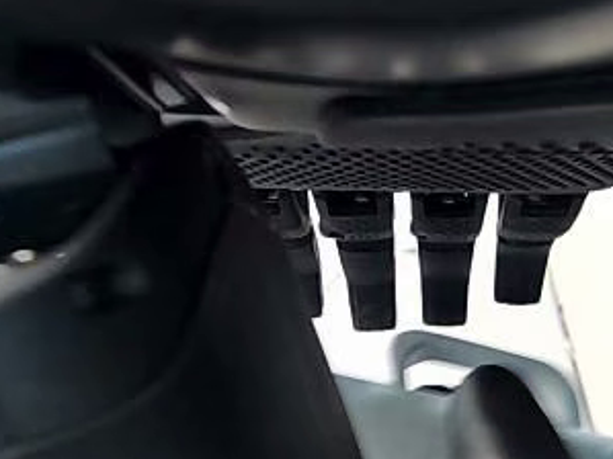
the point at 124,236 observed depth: 5.5 centimetres.
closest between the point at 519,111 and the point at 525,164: The point at 519,111.
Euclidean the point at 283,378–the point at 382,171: 4.1 centimetres.
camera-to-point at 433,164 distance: 9.0 centimetres.
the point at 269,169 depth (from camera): 9.1 centimetres.
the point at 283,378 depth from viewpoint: 6.3 centimetres.
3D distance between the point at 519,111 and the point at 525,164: 3.2 centimetres.
